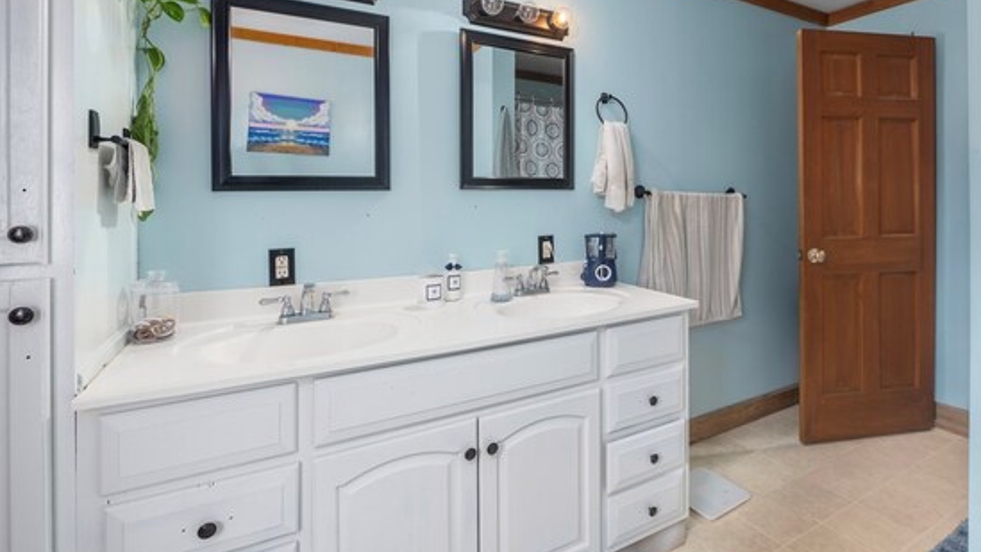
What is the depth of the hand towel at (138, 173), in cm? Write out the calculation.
Opposite edges: (135, 139), (142, 217)
Real size ≈ 18.5 cm
Size in the image = √((142 - 135)² + (217 - 139)²) = 78 px
Focal length ≈ 500 px
Depth = focal length × real size / size in the image = 500 × 18.5 / 78 = 118.6 cm
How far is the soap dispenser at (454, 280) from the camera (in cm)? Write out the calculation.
Opposite edges: (452, 253), (454, 301)
Real size ≈ 17.0 cm
Size in the image = √((454 - 452)² + (301 - 253)²) = 48 px
Depth = focal length × real size / size in the image = 500 × 17.0 / 48 = 177.1 cm
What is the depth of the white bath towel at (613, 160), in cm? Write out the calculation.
Opposite edges: (613, 120), (613, 211)
Real size ≈ 38.9 cm
Size in the image = 211 - 120 = 91 px
Depth = focal length × real size / size in the image = 500 × 38.9 / 91 = 213.7 cm
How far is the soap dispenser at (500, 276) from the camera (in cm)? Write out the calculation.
Opposite edges: (501, 251), (501, 302)
Real size ≈ 19.4 cm
Size in the image = 302 - 251 = 51 px
Depth = focal length × real size / size in the image = 500 × 19.4 / 51 = 190.2 cm
